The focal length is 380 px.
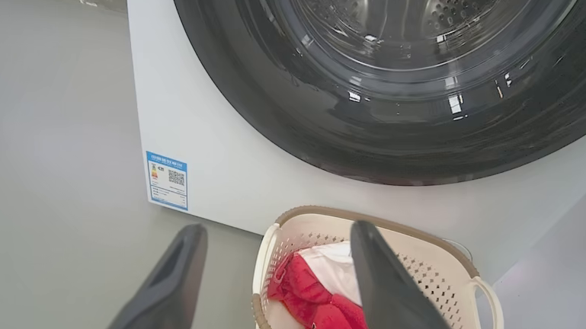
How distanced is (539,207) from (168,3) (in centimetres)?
51.0

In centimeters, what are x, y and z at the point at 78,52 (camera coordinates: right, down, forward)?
(-61.5, -32.0, 103.5)

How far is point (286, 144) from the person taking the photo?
1.464ft

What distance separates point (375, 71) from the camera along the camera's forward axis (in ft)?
1.409

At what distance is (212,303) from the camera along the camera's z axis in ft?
1.769

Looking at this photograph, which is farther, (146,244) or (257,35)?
(146,244)

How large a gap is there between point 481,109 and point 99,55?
1.029m

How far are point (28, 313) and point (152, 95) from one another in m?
0.343

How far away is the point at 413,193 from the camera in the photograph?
0.498 m

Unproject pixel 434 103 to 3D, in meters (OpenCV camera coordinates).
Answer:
(0.156, -0.066, 0.415)

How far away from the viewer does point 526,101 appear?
36.4 cm

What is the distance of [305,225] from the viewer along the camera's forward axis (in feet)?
1.762

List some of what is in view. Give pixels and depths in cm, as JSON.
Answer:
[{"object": "washing machine door", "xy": [216, 20], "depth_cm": 37.9}]

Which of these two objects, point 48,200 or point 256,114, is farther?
point 48,200

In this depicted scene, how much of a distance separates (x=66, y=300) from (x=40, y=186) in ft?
0.834

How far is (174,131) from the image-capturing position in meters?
0.525

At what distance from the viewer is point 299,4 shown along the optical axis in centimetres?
41.0

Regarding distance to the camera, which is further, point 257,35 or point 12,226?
point 12,226
